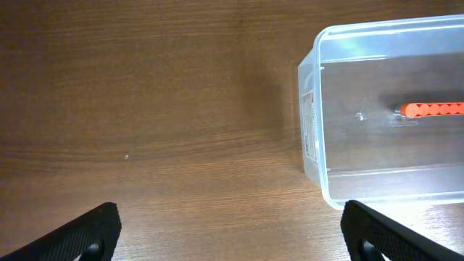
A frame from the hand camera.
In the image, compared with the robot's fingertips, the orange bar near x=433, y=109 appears higher.
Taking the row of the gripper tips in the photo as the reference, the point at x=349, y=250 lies below it.
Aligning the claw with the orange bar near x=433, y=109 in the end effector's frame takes 26.4 centimeters to the right and 3.7 centimeters down.
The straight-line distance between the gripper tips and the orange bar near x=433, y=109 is 34.4 centimeters.
